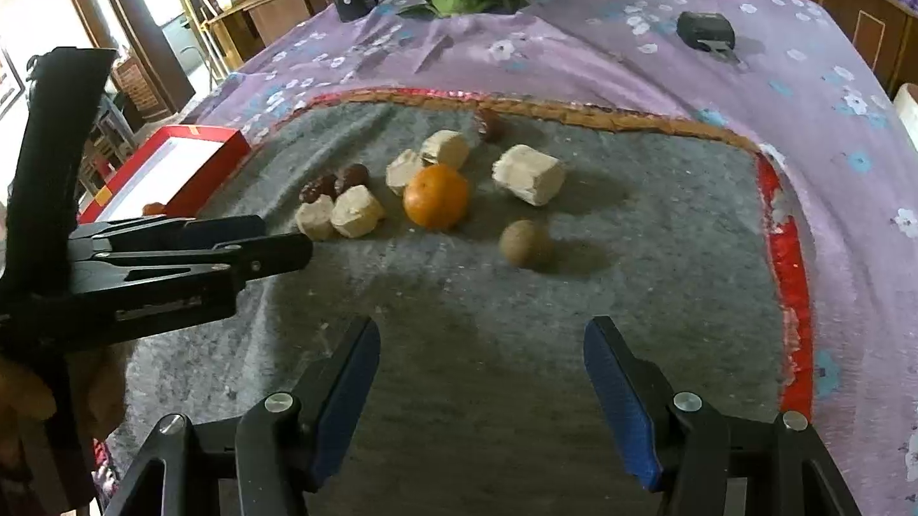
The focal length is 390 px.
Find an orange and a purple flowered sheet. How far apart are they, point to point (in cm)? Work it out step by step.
Orange: at (435, 201), depth: about 19.1 cm
Purple flowered sheet: at (594, 6), depth: about 39.3 cm
Difference in the image plane: about 29.1 cm
Depth difference = 39.3 - 19.1 = 20.2 cm
Total distance = sqrt(difference in the image plane^2 + depth difference^2) = sqrt(29.1^2 + 20.2^2) = 35.4 cm
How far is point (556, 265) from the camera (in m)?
0.18
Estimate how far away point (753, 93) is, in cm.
23.9
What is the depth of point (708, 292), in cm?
15.1
